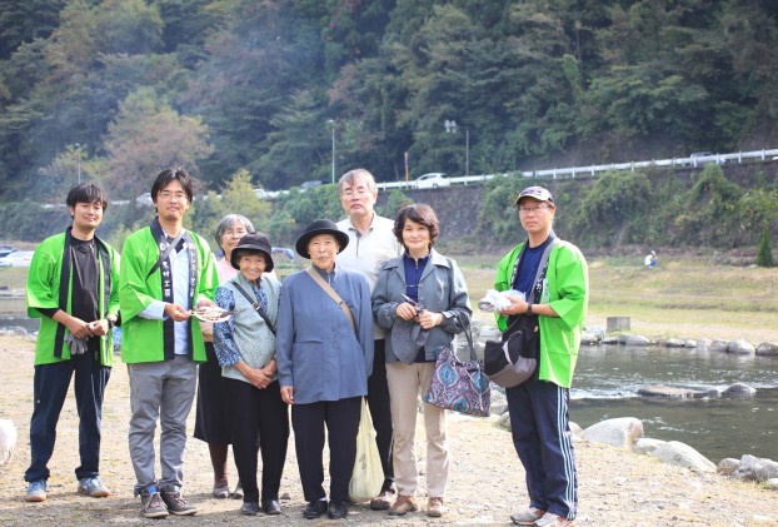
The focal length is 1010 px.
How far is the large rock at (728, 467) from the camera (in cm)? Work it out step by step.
Edges: (716, 466), (739, 466)
Actual span ≈ 17.8 cm
Span in the image = 739 − 716 = 23 px
Depth = focal length × actual span / span in the image = 1010 × 17.8 / 23 = 781.7 cm
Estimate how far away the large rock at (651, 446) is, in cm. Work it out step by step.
Edges: (633, 450), (665, 441)
Actual span ≈ 27.8 cm
Span in the image = √((665 − 633)² + (450 − 441)²) = 33 px
Depth = focal length × actual span / span in the image = 1010 × 27.8 / 33 = 850.8 cm
